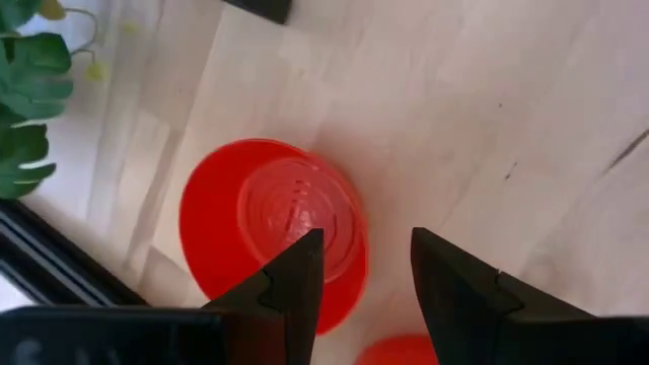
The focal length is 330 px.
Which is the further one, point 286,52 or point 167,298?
point 167,298

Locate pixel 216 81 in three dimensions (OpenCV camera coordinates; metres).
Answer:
(-0.076, -0.071, 0.223)

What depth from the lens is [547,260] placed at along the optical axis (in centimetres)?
18.2

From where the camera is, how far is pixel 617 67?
153 mm

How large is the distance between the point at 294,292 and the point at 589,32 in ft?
0.600

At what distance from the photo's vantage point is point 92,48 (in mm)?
250

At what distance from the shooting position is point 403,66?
18.3cm

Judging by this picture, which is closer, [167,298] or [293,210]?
[293,210]

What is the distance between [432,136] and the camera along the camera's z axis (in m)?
0.187

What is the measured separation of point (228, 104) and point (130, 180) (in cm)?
11.7

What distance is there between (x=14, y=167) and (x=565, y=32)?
0.335 metres

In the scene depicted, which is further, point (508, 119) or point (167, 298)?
point (167, 298)

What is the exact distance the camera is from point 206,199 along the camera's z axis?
0.199m

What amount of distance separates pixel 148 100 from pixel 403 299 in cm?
23.3

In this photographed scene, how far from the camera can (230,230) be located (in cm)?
21.5

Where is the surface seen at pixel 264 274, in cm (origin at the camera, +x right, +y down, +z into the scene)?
(-1.4, 2.0, 7.3)

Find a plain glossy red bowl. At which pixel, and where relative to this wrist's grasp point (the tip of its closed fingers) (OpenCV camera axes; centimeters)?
(274, 228), offset (-4.6, 1.0, 11.2)

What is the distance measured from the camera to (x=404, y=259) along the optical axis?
0.209 meters
